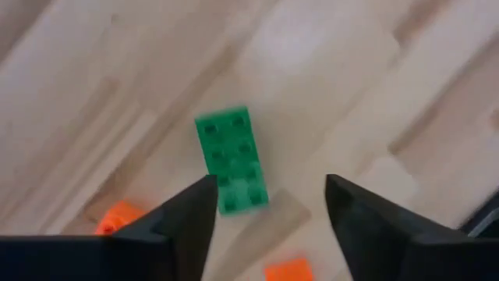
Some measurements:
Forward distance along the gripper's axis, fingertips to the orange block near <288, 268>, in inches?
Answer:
1.9 in.
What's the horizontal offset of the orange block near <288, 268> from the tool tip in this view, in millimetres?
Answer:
18 mm to the right.
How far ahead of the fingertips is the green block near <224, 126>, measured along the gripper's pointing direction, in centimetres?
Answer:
3.7 cm.
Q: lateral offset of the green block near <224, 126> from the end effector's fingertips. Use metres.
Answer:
0.025 m to the left.
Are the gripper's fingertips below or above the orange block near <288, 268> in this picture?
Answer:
Above.
